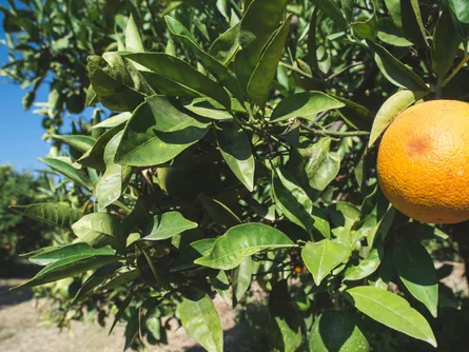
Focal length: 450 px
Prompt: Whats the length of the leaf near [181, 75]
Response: I'd guess 7.3 centimeters.

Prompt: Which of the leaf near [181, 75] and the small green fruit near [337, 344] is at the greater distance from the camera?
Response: Looks like the small green fruit.

